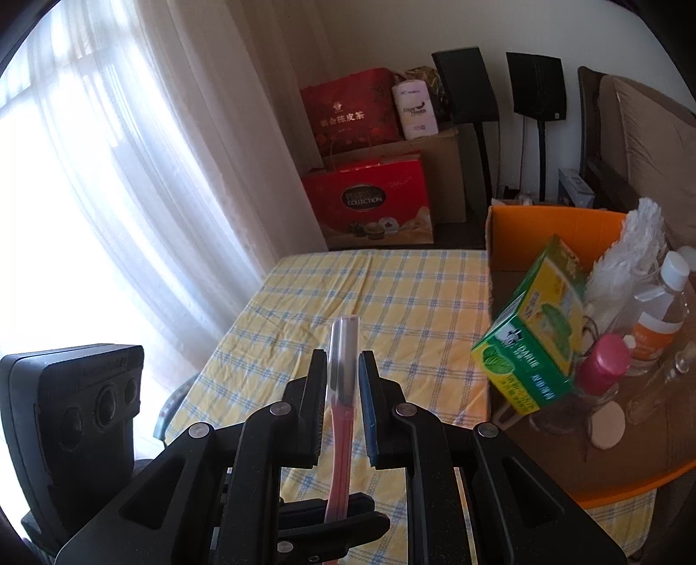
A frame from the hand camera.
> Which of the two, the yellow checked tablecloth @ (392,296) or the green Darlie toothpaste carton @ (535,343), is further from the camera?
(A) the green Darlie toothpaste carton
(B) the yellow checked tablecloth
B
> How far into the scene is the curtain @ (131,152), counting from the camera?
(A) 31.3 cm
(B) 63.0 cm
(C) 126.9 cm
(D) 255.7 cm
A
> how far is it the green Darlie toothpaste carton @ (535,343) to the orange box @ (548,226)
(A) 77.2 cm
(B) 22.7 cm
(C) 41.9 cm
B
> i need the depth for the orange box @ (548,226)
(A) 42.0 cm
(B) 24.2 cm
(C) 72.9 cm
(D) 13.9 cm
B
